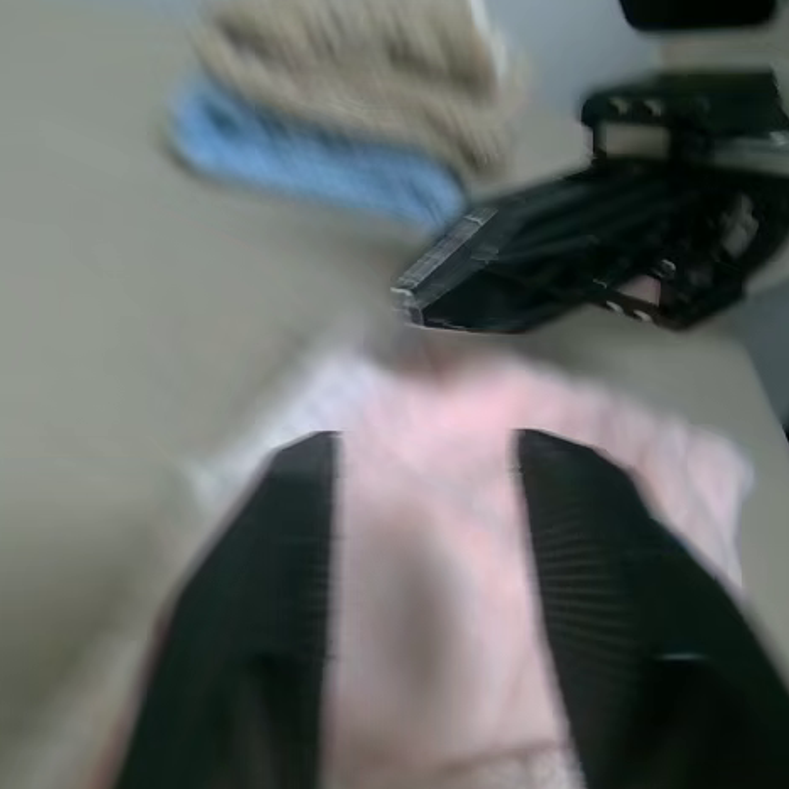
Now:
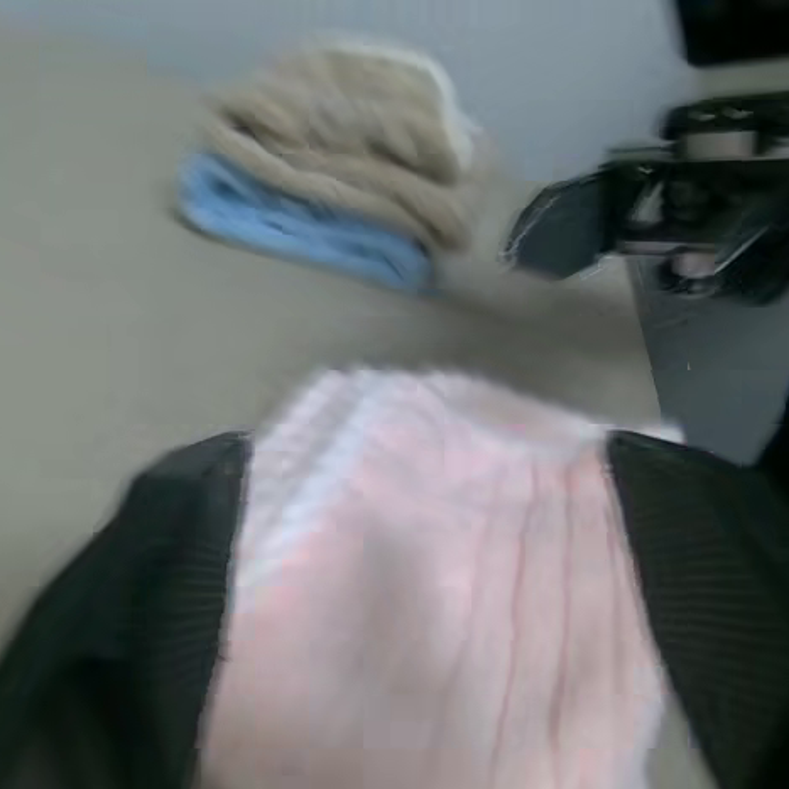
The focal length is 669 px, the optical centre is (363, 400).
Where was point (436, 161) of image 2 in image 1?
[470, 65]
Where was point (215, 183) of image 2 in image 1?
[212, 115]
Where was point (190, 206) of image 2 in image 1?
[185, 144]
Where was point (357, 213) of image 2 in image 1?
[378, 138]
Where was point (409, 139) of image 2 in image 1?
[436, 40]
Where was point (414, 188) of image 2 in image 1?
[444, 102]
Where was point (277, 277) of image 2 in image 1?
[290, 218]
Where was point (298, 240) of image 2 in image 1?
[311, 176]
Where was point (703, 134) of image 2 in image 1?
moved
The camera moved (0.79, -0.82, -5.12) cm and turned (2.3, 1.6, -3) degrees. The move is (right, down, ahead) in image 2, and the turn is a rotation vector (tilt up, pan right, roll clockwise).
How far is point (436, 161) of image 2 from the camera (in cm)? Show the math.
Match in image 1: (470, 65)
Lens distortion: small
Without the rotation = (470, 65) rotated by (-2.3, -1.6, 3) degrees = (465, 105)
Parallax in y = 105 - 161 = -56 px
Pixels from centre = 105 - 400 = -295 px
Depth = (focal length × move down - pixels from centre × move ahead) / parallax = (669 × (-0.82) - (-295) × (-5.12)) / (-56) = (-548.58 - 1510.4) / (-56) = -2058.98 / (-56) = 36.8 cm
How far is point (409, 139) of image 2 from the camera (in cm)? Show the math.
Match in image 1: (436, 40)
Lens distortion: small
Without the rotation = (436, 40) rotated by (-2.3, -1.6, 3) degrees = (433, 79)
Parallax in y = 79 - 139 = -60 px
Pixels from centre = 79 - 400 = -321 px
Depth = (focal length × move down - pixels from centre × move ahead) / parallax = (669 × (-0.82) - (-321) × (-5.12)) / (-60) = (-548.58 - 1643.52) / (-60) = -2192.1 / (-60) = 36.5 cm
